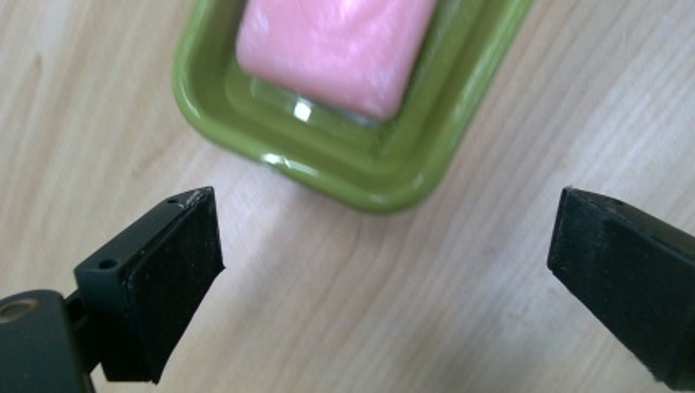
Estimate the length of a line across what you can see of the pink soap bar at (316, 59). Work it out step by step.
True span ~ 5.2 cm
Edge pixels: (238, 59), (413, 59)
Apparent span = 413 - 238 = 175 px
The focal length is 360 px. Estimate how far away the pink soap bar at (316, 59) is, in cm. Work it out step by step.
Distance from the camera = focal length * true span / apparent span = 360 * 5.2 / 175 = 10.7 cm
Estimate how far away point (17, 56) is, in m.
0.151
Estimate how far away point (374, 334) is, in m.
0.160
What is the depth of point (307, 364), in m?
0.165
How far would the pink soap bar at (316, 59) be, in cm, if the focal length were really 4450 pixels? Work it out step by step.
Distance from the camera = focal length * true span / apparent span = 4450 * 5.2 / 175 = 132.2 cm
